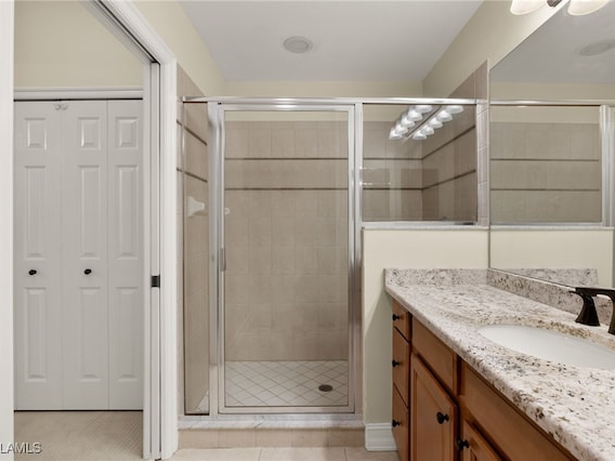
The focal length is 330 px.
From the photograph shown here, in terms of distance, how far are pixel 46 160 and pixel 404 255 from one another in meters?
2.33

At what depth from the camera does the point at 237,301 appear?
2162mm

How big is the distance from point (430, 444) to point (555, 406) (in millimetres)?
723

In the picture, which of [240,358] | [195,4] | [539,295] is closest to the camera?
[539,295]

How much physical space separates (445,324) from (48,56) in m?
2.73

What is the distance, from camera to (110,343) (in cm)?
218

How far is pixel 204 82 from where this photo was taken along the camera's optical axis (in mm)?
2325

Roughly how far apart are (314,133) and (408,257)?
3.31ft

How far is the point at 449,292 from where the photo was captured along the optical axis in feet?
5.20

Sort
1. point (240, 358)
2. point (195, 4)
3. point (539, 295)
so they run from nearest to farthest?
point (539, 295)
point (195, 4)
point (240, 358)

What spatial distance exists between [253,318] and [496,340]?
5.47ft

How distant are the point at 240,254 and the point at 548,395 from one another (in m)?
1.80

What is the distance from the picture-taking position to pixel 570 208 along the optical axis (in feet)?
4.32

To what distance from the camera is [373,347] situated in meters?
1.83

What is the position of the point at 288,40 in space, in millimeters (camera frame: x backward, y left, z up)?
(-2282, 130, 1317)

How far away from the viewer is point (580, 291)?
1.09 meters

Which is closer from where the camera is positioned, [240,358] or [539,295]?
[539,295]

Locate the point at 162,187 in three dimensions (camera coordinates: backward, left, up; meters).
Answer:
(-1.71, 0.74, 0.22)

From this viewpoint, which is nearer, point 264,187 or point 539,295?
point 539,295

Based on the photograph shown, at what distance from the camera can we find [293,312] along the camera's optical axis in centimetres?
243

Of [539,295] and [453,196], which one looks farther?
[453,196]

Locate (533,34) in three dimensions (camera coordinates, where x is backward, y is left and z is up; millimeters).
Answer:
(-1456, -1012, 880)

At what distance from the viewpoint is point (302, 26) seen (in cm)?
211
